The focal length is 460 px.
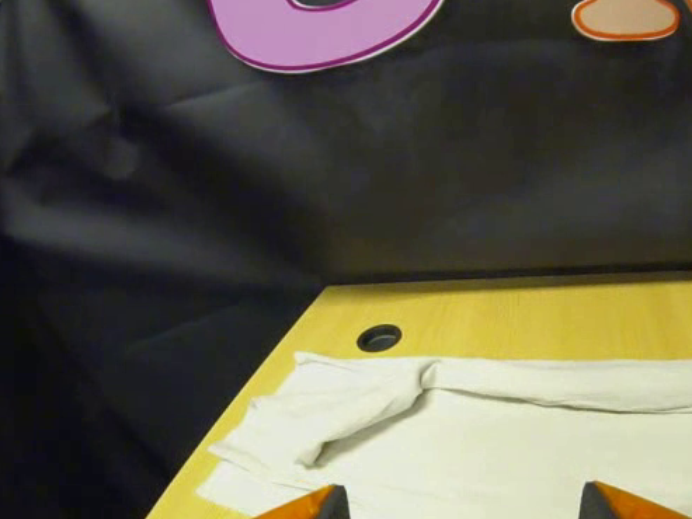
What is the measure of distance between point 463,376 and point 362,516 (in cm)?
17.7

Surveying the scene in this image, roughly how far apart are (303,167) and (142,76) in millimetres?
282

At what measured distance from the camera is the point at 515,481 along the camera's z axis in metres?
0.279

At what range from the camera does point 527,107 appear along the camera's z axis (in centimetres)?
40.2

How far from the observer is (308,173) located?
1.746 ft

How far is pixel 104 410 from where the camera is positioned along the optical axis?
0.648 meters

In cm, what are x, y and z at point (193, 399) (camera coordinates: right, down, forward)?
(-27.3, 25.6, 70.5)

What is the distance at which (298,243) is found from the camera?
0.613 m

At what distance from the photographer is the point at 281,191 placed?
0.562 meters

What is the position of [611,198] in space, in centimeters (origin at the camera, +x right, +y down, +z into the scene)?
(28.3, -8.3, 42.4)

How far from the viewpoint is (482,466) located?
1.002ft

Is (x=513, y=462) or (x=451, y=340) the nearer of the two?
(x=513, y=462)

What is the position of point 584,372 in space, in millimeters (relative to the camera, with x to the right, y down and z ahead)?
(208, 113, 344)

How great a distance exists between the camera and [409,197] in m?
0.511

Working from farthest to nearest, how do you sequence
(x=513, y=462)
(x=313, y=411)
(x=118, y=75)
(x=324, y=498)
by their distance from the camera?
(x=118, y=75) > (x=313, y=411) > (x=513, y=462) > (x=324, y=498)

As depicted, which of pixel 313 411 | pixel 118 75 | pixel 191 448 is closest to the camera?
pixel 313 411

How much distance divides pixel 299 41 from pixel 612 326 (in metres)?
0.492

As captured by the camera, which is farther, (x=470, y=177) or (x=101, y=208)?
(x=101, y=208)

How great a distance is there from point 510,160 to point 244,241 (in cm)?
38.2

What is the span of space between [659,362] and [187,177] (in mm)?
617

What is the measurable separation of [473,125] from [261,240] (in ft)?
1.113

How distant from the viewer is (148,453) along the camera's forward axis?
0.690m

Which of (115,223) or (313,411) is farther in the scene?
(115,223)
